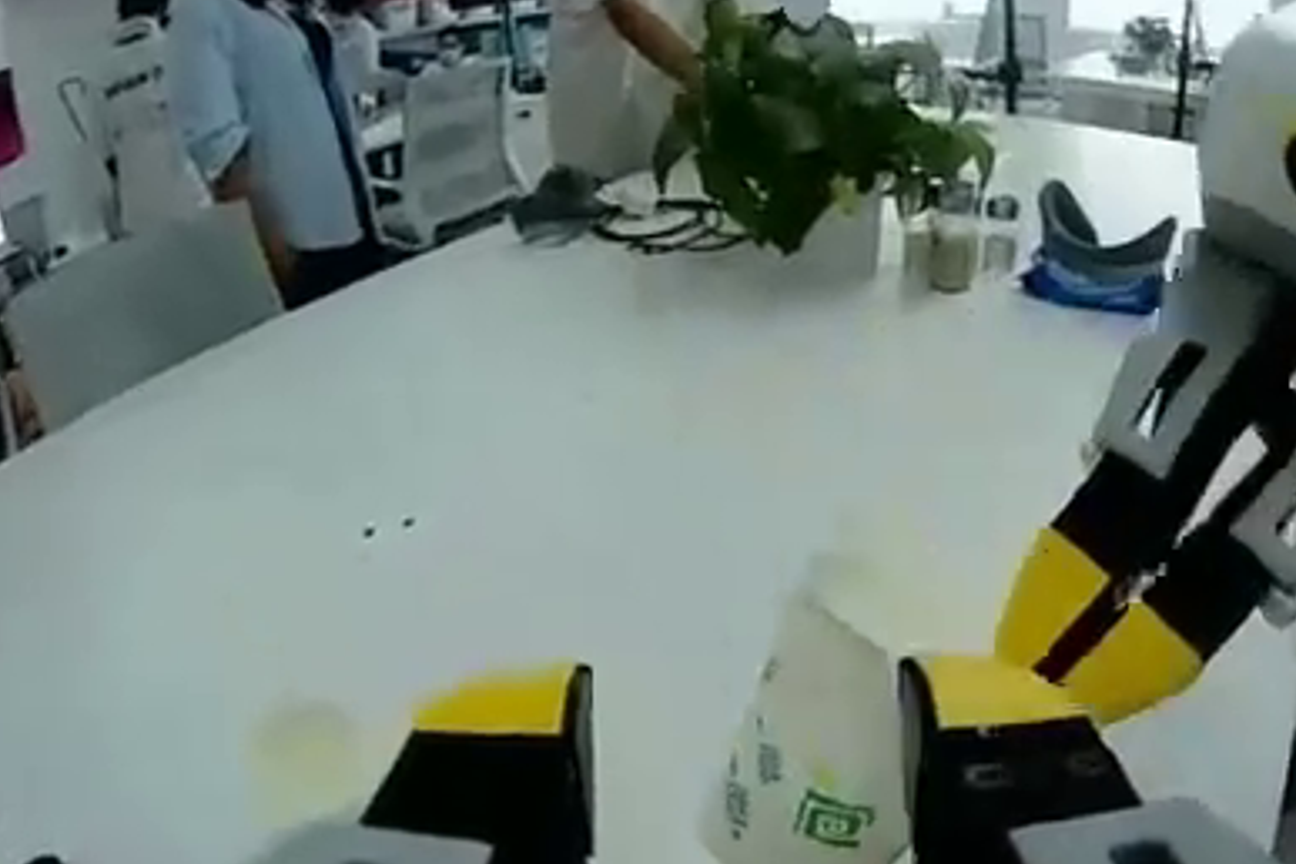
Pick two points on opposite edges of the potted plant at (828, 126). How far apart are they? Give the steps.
Real span ~ 22.9 cm
Opposite edges: (809, 240), (843, 46)
Span in pixels = sqrt((843 - 809)**2 + (240 - 46)**2) = 197 px
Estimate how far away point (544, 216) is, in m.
1.057
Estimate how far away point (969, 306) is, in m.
0.773
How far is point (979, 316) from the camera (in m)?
0.746
